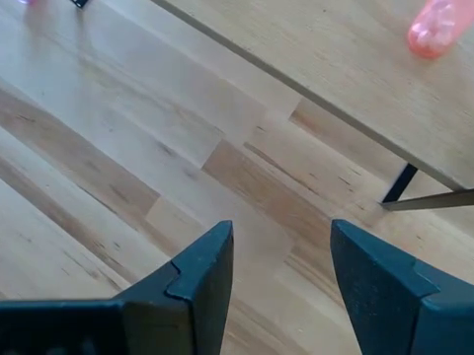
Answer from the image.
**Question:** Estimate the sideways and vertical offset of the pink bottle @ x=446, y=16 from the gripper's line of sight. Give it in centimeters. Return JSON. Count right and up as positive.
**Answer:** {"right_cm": 8.2, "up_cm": 7.5}

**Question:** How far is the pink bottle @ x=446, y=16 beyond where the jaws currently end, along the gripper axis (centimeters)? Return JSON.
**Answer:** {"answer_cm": 7.7}

